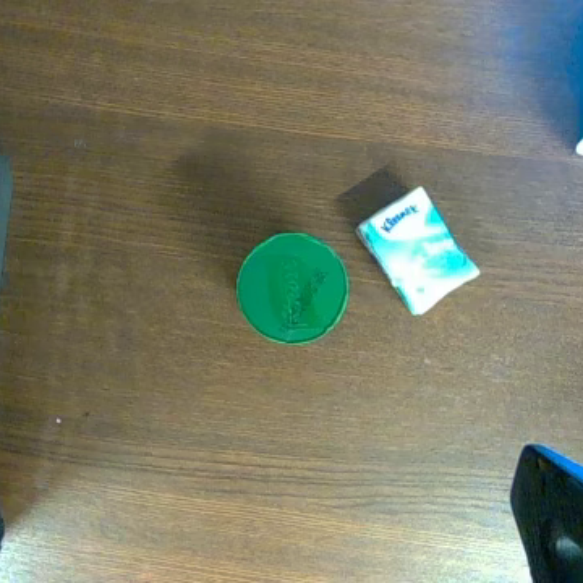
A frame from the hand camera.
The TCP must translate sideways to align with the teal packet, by 10.2 cm to the right.
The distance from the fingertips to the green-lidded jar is 22.0 cm.
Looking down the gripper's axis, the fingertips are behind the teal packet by 27.1 cm.
